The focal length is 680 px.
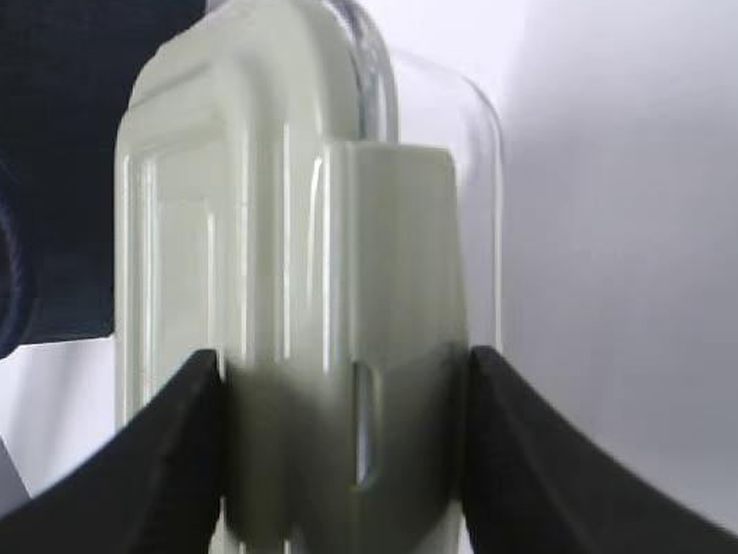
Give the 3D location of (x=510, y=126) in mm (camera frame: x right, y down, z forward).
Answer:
(49, -52, 238)

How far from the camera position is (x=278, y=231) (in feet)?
0.334

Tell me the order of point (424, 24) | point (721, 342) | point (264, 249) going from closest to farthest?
point (264, 249)
point (721, 342)
point (424, 24)

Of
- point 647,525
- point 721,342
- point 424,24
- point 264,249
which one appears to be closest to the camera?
point 647,525

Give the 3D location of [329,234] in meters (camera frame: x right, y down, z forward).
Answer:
(-0.005, -0.006, 0.094)

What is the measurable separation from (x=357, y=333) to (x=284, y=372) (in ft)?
0.045

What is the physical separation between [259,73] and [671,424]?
0.147 meters

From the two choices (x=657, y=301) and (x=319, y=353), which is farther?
(x=657, y=301)

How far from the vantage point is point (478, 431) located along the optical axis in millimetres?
103

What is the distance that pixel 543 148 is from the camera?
22.8 centimetres

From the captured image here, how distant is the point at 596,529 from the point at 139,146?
128mm

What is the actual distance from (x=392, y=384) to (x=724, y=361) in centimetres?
12.3

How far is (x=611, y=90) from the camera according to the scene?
0.211 m

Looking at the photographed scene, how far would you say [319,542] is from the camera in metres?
0.098

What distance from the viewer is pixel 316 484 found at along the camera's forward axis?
0.317 ft

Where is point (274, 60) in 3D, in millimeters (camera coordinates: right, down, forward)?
(-15, -34, 106)

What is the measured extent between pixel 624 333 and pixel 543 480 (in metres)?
0.134

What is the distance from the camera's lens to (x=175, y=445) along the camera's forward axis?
0.278ft

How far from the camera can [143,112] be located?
15.5 cm

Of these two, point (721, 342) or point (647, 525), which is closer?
point (647, 525)

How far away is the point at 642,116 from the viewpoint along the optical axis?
0.666 feet

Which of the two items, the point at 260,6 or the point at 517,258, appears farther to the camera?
the point at 517,258

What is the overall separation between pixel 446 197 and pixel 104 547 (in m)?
0.066
